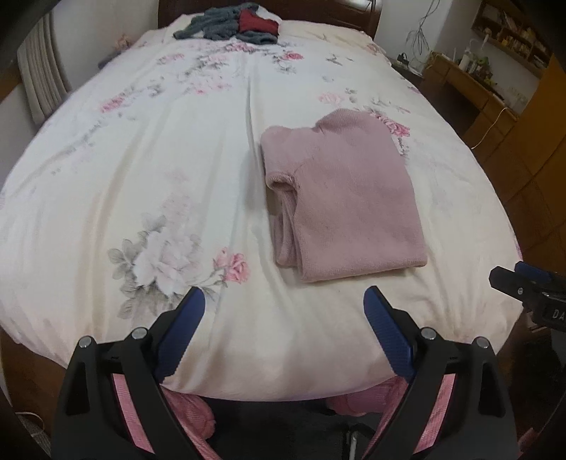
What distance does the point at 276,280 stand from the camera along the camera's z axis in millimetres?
249

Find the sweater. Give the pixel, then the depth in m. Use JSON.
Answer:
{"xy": [339, 197], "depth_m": 0.267}

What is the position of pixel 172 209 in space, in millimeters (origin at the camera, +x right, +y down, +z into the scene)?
(-159, -34, 279)

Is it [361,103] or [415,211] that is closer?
[415,211]

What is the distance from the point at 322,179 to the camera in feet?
0.881

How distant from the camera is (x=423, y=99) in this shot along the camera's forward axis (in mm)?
695

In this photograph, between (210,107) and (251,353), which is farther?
(210,107)

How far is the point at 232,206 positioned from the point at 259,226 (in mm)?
50

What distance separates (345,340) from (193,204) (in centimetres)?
26.7

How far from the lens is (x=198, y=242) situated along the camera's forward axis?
0.850 feet

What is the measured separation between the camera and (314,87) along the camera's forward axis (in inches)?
20.64

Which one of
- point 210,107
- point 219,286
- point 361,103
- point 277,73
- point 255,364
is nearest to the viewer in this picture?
point 255,364

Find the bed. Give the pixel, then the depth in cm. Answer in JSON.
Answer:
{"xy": [148, 184], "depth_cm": 29.8}

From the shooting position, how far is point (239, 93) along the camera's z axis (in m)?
0.482

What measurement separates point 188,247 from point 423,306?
32.9cm

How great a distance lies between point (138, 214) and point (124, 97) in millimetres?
523

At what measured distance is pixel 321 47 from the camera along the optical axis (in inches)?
31.10

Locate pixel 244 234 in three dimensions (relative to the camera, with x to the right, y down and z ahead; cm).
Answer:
(-5.1, 0.2, 27.3)

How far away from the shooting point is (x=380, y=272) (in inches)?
10.50
